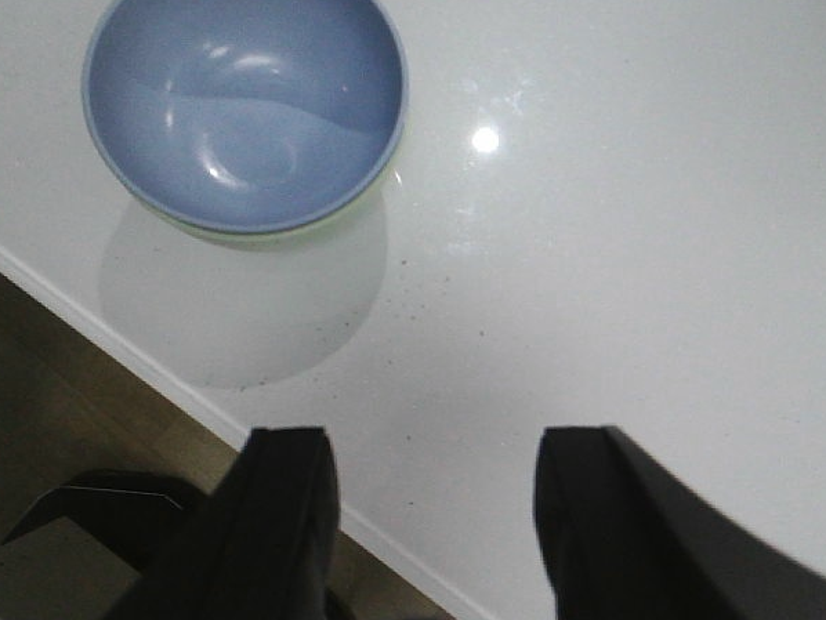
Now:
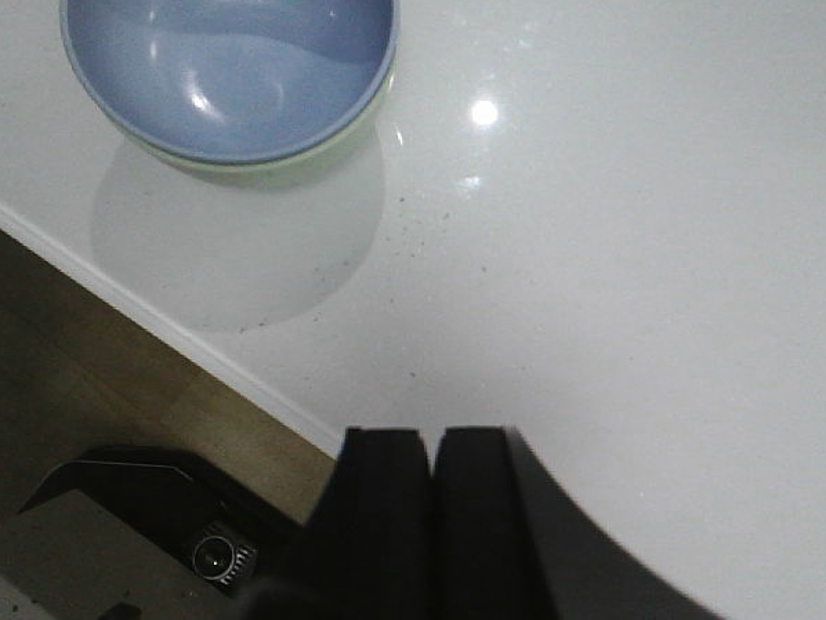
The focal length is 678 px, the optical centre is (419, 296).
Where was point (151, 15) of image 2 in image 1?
[168, 84]
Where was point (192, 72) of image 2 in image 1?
[206, 138]
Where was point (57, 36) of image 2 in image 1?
[74, 92]
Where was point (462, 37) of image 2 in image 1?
[466, 106]
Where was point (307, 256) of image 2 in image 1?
[310, 316]
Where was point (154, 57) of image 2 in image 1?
[169, 125]
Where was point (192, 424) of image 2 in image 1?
[184, 452]
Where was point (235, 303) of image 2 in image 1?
[238, 360]
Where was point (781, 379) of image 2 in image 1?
[768, 452]
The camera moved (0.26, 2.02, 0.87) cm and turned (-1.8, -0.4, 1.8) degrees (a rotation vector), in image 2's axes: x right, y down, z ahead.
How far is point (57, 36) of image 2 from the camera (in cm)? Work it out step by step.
Same point in image 1: (74, 92)
Lens distortion: small
With the camera's turn undone = (74, 92) rotated by (1.8, 0.4, -1.8) degrees = (70, 80)
Disparity in y = 80 - 36 = 44 px
Pixels from centre = 80 - 296 = -216 px
Depth = (focal length × move down - pixels from centre × move ahead) / disparity = (678 × 2.02 - (-216) × 0.87) / 44 = (1369.56 - (-187.92)) / 44 = 1557.48 / 44 = 35.4 cm
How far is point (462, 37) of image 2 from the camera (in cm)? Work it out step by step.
Same point in image 1: (466, 106)
Lens distortion: small
With the camera's turn undone = (466, 106) rotated by (1.8, 0.4, -1.8) degrees = (465, 81)
Disparity in y = 81 - 37 = 44 px
Pixels from centre = 81 - 296 = -215 px
Depth = (focal length × move down - pixels from centre × move ahead) / disparity = (678 × 2.02 - (-215) × 0.87) / 44 = (1369.56 - (-187.05)) / 44 = 1556.61 / 44 = 35.4 cm
